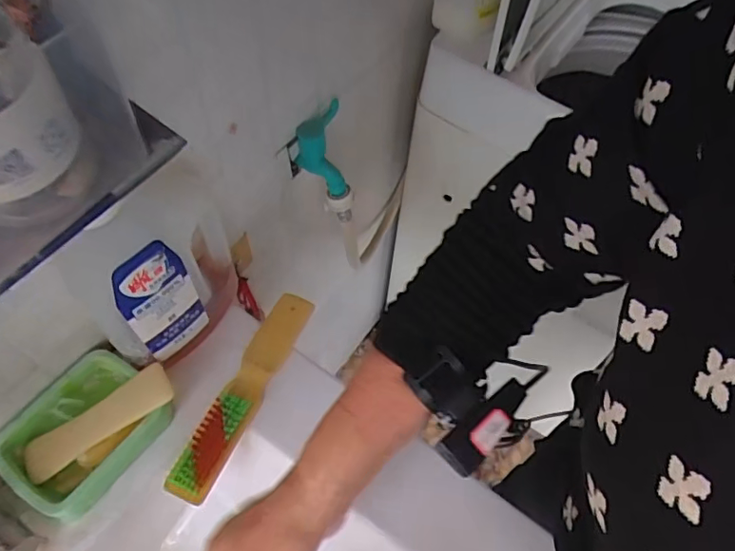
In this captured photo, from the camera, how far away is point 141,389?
1.583 ft

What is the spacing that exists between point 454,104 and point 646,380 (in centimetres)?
57.3

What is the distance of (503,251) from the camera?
1.090ft

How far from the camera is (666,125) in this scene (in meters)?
0.230

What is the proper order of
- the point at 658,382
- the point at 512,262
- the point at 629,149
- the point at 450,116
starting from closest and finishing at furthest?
the point at 658,382
the point at 629,149
the point at 512,262
the point at 450,116

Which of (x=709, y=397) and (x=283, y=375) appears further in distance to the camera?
(x=283, y=375)

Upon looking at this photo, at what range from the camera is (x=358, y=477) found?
0.340 meters

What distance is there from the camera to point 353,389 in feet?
1.158

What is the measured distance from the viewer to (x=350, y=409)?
1.131 ft

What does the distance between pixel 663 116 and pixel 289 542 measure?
30.1 cm

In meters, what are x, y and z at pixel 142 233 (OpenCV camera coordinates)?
(-0.181, -0.034, 0.436)

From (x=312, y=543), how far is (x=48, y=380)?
299 millimetres

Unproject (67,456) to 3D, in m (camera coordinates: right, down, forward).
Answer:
(-0.260, 0.157, 0.469)

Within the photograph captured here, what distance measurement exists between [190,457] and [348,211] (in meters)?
0.335

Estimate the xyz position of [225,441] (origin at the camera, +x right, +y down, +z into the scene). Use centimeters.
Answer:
(-12.6, 14.8, 48.3)

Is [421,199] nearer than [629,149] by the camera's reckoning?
No

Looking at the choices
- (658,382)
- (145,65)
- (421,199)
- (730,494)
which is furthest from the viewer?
(421,199)

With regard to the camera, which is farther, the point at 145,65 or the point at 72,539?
the point at 72,539

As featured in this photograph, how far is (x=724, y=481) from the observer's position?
0.627 feet

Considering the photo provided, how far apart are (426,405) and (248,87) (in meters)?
0.332

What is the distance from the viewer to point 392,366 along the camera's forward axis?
0.348m

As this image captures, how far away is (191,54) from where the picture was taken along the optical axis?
421mm

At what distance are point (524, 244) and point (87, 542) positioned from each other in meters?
0.428
